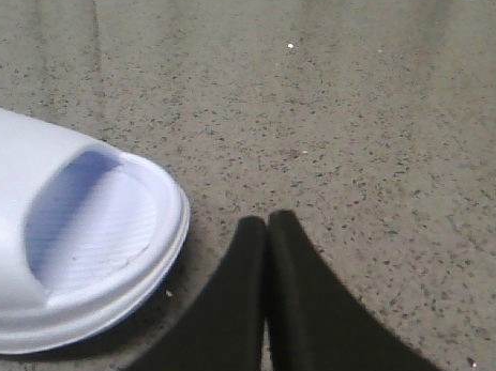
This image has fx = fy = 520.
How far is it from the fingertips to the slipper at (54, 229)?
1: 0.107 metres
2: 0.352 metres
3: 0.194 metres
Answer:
1: 0.107 metres
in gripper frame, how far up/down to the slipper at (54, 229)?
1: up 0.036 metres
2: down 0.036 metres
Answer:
2: down 0.036 metres
